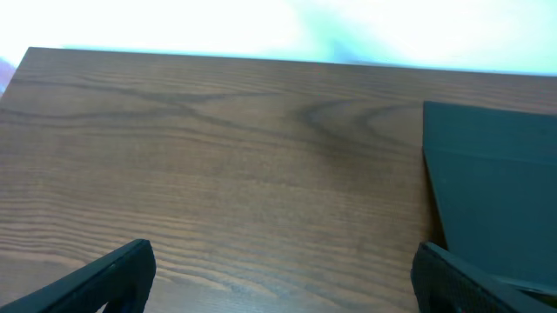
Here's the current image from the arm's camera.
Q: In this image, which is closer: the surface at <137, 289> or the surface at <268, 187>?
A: the surface at <137, 289>
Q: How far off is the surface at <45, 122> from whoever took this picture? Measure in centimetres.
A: 46.0 cm
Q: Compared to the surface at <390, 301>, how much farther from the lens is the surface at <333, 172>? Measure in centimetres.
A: 6.1 cm
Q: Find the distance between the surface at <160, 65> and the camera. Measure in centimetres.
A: 48.3 cm
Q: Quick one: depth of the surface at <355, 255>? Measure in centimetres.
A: 35.6 cm
